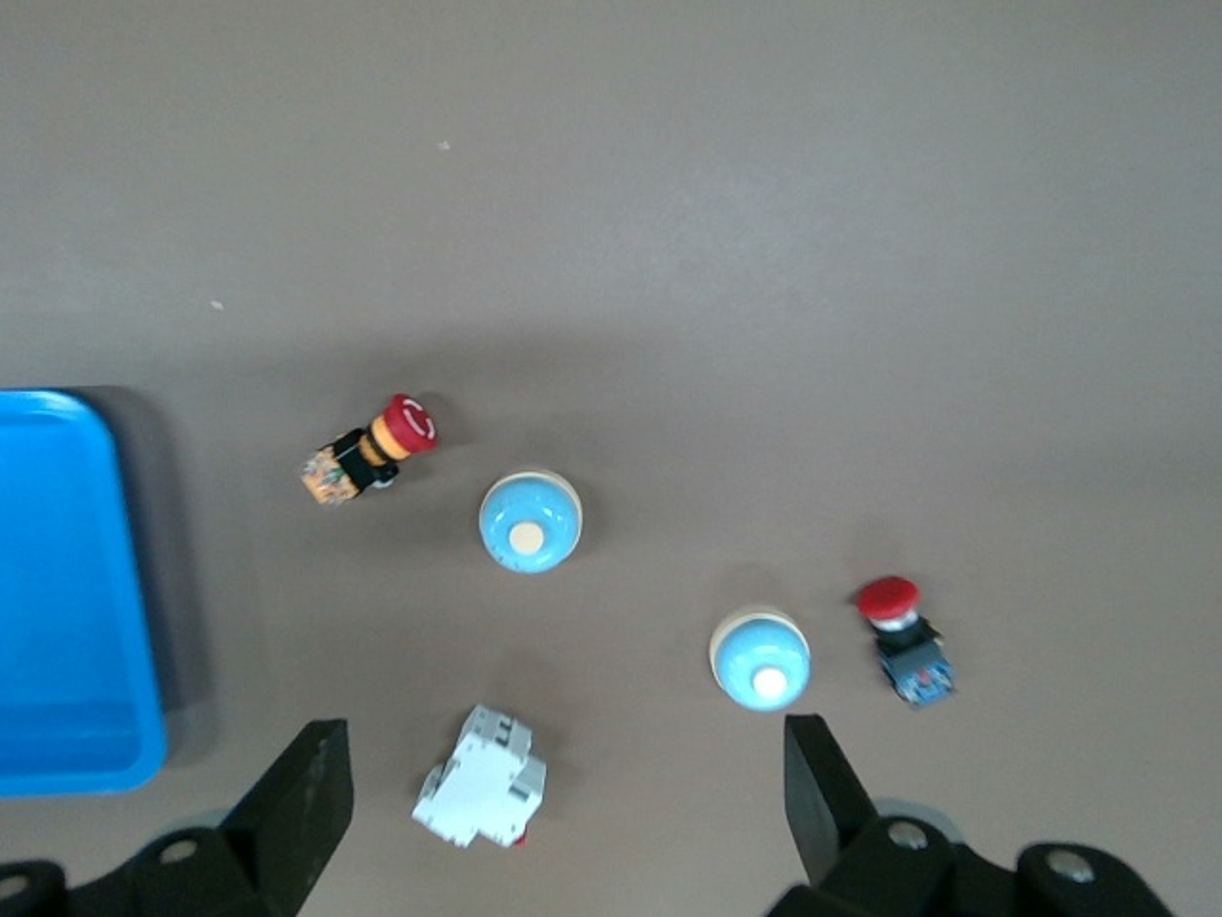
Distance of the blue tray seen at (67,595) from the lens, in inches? 18.9 in
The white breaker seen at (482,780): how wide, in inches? 2.7 in
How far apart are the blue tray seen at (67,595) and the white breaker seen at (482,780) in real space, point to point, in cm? 29.8 cm
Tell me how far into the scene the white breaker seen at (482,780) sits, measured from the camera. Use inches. 18.7 in
